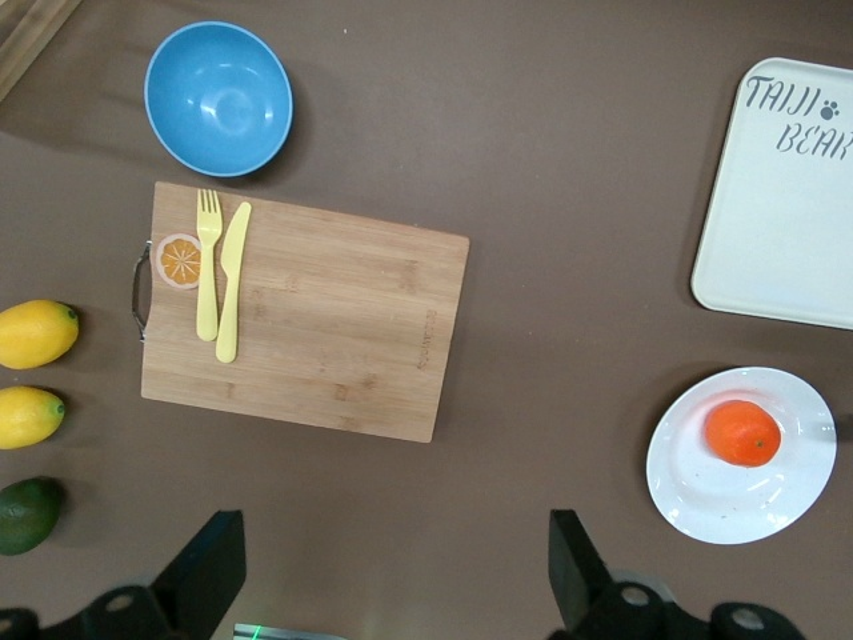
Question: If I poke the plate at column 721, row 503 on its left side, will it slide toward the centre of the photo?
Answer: No

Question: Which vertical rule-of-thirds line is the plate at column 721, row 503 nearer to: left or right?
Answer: Right

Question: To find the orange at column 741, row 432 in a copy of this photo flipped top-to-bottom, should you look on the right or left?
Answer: Right

